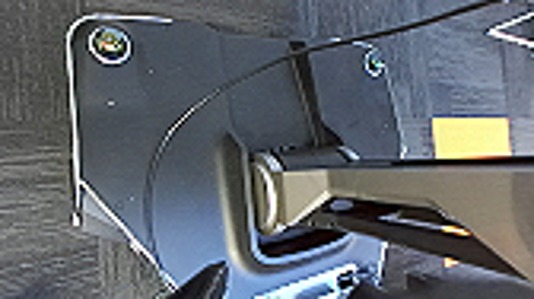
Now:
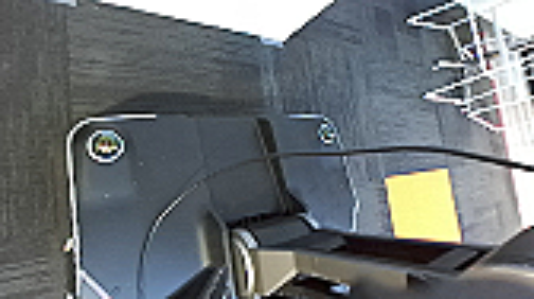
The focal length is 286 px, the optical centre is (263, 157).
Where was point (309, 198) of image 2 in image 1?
[348, 133]
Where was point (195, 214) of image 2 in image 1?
[213, 136]
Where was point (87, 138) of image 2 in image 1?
[88, 34]
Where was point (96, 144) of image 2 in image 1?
[99, 43]
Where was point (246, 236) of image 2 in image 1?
[268, 158]
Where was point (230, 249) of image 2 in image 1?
[251, 176]
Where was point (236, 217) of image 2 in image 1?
[260, 147]
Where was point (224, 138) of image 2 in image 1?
[250, 58]
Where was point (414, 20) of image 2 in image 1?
out of view
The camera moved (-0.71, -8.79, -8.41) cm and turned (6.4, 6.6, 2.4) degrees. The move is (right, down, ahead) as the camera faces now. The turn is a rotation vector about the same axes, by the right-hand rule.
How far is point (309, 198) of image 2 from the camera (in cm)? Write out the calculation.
Same point in image 1: (348, 133)
Lens distortion: small
With the camera's turn undone = (348, 133) rotated by (-6.4, -6.6, -2.4) degrees = (313, 162)
Shift in y = 162 - 198 = -36 px
Pixels from centre = 162 - 157 = 5 px
Depth = (focal length * move down - pixels from centre * move ahead) / shift = (286 * (-8.79) - 5 * (-8.41)) / (-36) = (-2513.94 - (-42.05)) / (-36) = -2471.89 / (-36) = 68.7 cm
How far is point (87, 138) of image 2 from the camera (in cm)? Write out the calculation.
Same point in image 1: (88, 34)
Lens distortion: small
With the camera's turn undone = (88, 34) rotated by (-6.4, -6.6, -2.4) degrees = (43, 70)
Shift in y = 70 - 138 = -68 px
Pixels from centre = 70 - 157 = -87 px
Depth = (focal length * move down - pixels from centre * move ahead) / shift = (286 * (-8.79) - (-87) * (-8.41)) / (-68) = (-2513.94 - 731.67) / (-68) = -3245.61 / (-68) = 47.7 cm
